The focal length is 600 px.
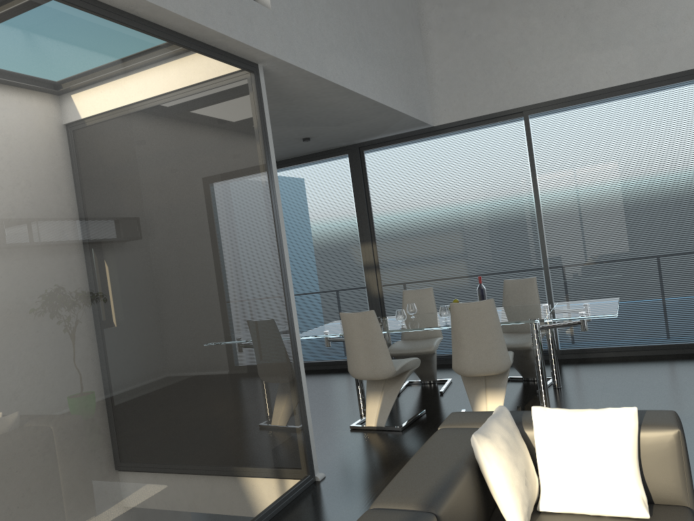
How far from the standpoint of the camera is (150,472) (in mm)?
2646

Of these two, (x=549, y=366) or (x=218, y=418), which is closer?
(x=218, y=418)

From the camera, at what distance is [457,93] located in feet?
21.8

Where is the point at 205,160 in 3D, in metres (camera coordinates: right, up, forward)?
(-0.77, 0.54, 3.24)

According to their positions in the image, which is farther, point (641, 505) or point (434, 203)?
point (434, 203)

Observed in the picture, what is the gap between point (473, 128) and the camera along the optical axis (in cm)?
662

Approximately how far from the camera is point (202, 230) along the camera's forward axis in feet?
10.4

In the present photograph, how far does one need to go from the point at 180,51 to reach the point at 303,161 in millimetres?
4361

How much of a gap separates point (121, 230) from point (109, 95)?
1.98 ft

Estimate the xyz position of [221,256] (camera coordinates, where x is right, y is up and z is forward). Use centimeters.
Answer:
(-68, 2, 328)

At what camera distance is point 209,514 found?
295 cm

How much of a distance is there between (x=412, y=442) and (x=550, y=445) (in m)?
2.24

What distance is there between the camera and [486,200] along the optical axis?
661 cm

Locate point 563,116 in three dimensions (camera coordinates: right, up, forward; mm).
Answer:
(2227, 1481, 6180)

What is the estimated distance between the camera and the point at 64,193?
241cm

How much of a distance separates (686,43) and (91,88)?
5.46 meters

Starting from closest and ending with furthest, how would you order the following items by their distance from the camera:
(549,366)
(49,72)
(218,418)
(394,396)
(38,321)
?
(38,321)
(49,72)
(218,418)
(394,396)
(549,366)

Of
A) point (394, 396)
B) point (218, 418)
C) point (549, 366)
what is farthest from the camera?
point (549, 366)

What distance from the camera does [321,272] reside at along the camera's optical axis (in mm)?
7519

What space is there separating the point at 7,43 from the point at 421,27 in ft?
17.3

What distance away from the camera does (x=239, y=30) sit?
342 cm

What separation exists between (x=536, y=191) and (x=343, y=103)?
243 centimetres

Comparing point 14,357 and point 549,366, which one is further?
point 549,366
